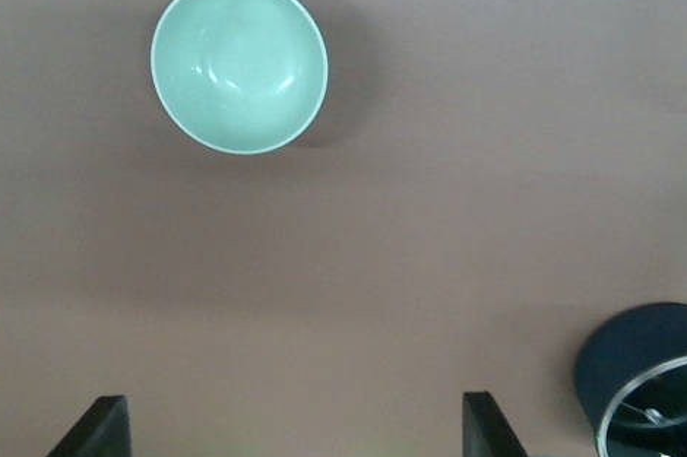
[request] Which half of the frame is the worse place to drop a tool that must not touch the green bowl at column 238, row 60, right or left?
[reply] left
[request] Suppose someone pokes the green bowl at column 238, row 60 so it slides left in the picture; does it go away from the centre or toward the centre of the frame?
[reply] away from the centre
